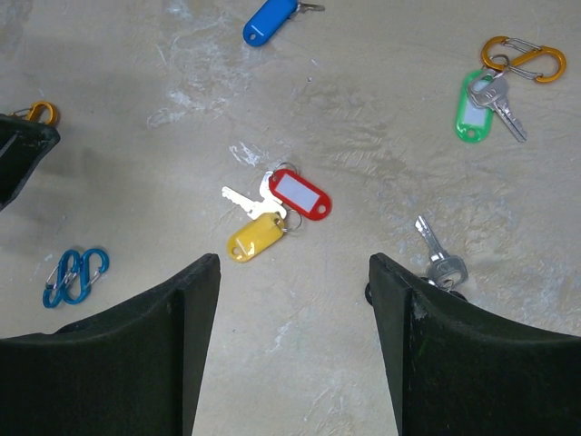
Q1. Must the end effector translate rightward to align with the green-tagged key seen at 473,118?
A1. yes

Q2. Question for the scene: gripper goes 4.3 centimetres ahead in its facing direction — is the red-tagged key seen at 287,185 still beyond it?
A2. yes

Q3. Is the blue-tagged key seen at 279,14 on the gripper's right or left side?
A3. left

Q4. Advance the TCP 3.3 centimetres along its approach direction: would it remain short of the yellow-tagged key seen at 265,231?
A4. yes

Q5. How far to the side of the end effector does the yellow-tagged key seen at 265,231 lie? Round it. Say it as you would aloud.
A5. two centimetres left

